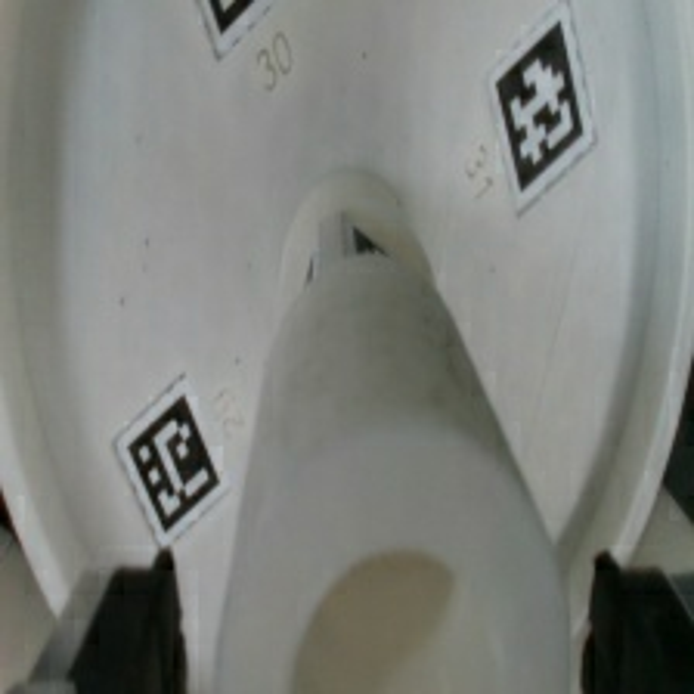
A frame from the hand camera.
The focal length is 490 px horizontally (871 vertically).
Q1. Can you tell how far the point at column 274, row 295 is from the camera? A rough figure will do.
A1. ~15 cm

Q2. Can you tell how far the point at column 652, row 134 is from the camera? A rough figure will do.
A2. ~14 cm

Q3. Can you tell how far the point at column 388, row 119 is from the camera? A rough figure will do.
A3. ~14 cm

Q4. Can you tell how far the point at column 109, row 602 is from the camera? A rough figure will do.
A4. ~7 cm

